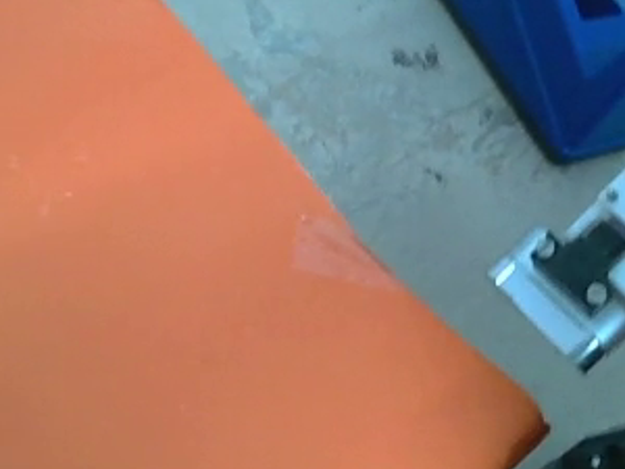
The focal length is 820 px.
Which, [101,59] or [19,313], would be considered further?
[101,59]

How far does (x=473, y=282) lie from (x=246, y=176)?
0.149 metres

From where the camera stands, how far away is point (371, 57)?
40.9 centimetres

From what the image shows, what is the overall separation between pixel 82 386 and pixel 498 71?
0.308m

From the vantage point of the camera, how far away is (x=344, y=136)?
0.374 m

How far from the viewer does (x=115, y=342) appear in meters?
0.204

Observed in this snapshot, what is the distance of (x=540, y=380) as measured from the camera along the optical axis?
339 millimetres

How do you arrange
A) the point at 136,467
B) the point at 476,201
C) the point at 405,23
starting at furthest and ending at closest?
the point at 405,23 > the point at 476,201 > the point at 136,467

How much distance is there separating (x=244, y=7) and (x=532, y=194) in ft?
0.547

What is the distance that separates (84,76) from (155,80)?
21 millimetres

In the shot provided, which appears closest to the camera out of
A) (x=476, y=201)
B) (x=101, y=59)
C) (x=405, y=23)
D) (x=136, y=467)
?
(x=136, y=467)

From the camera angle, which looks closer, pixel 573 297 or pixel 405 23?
pixel 573 297

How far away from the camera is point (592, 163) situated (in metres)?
0.422

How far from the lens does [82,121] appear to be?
0.748 ft

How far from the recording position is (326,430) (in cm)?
21.2

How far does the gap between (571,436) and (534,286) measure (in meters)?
0.122

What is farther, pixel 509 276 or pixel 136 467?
pixel 509 276

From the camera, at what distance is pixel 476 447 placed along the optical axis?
0.226 m

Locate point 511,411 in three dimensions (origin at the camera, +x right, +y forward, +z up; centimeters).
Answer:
(5.8, 23.6, -5.1)

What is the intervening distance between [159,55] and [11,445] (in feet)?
0.402

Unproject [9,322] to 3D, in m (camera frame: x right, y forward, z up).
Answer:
(-0.074, 0.197, -0.022)

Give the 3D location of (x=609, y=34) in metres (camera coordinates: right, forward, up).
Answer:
(0.143, 0.396, 0.097)

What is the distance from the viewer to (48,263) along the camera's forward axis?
8.15 inches
